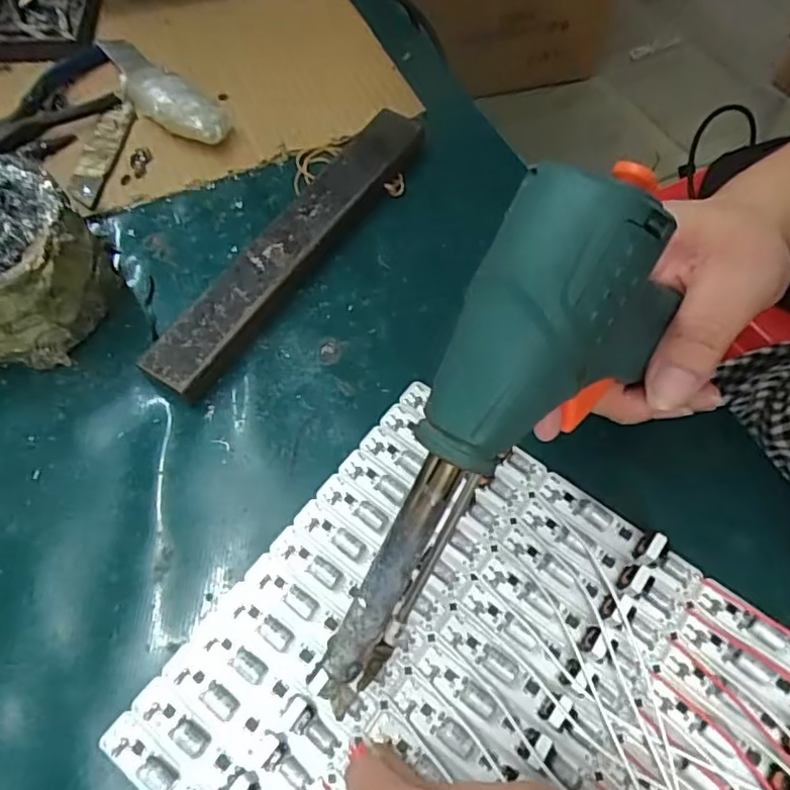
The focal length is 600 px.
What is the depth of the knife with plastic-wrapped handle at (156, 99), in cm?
35.9
